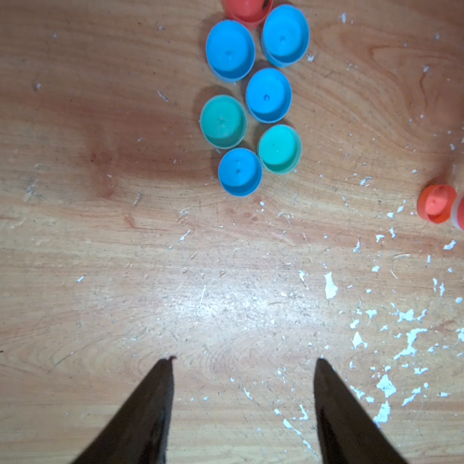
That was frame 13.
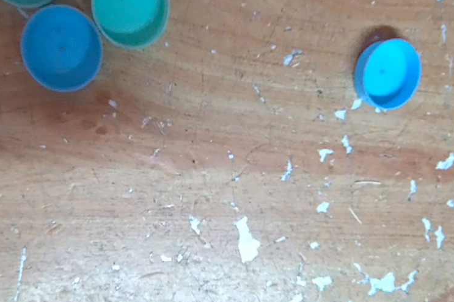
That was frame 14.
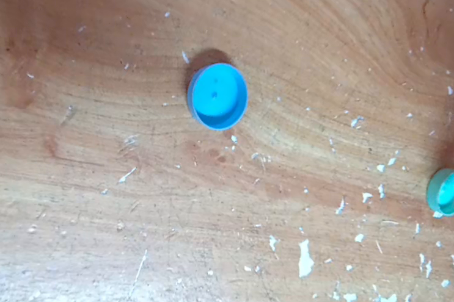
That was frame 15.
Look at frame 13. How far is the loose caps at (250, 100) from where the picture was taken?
Roughly 150mm.
